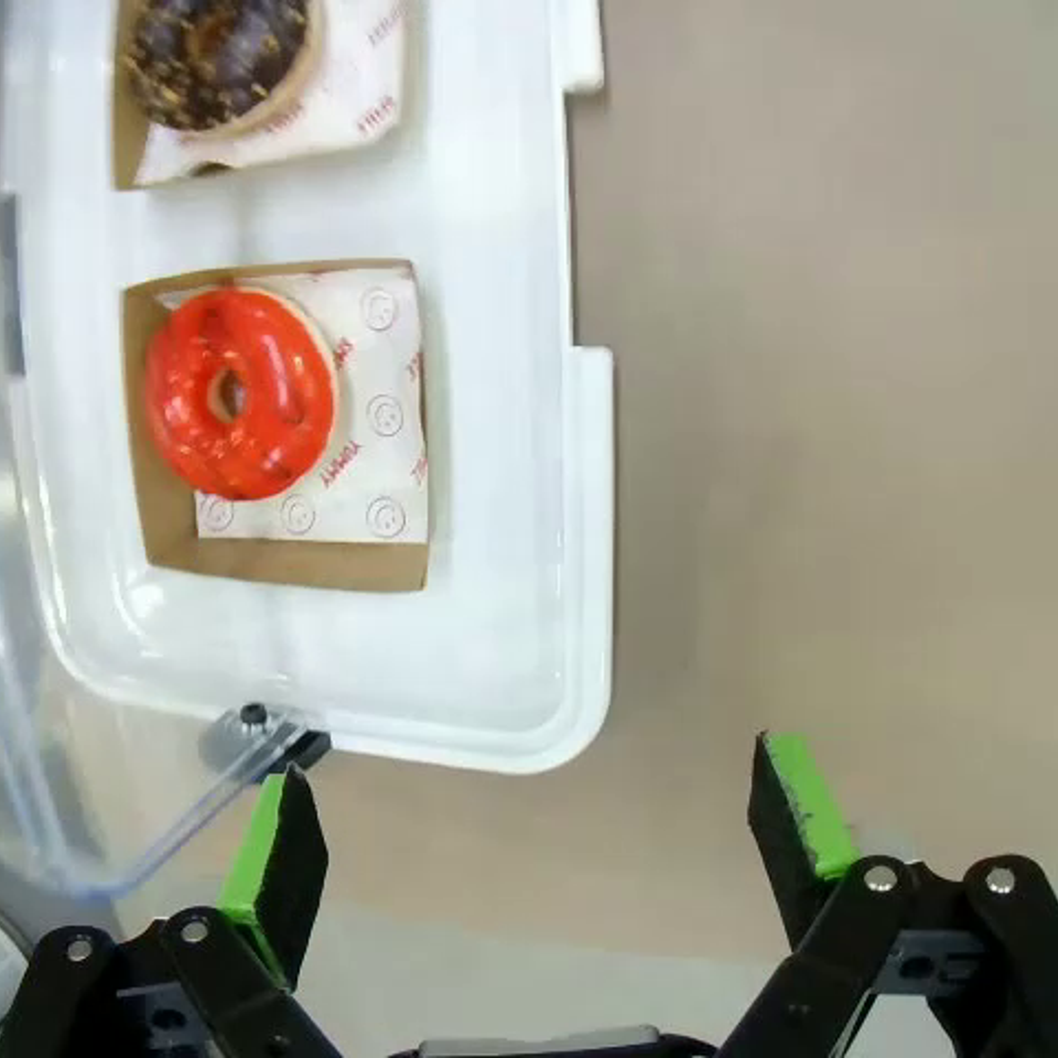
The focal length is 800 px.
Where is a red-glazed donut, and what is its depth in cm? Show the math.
Position in the image: (245, 342)
Opposite edges: (240, 289), (240, 499)
Size in the image = 499 − 289 = 210 px
True size ≈ 8.7 cm
Distance = focal length × true size / size in the image = 800 × 8.7 / 210 = 33.1 cm
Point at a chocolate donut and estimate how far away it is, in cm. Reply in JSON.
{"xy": [210, 65], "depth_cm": 28.5}
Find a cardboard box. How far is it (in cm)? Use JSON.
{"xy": [362, 567], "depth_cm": 33.7}
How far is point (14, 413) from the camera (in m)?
0.377
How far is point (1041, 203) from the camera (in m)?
0.235
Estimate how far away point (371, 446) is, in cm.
33.8
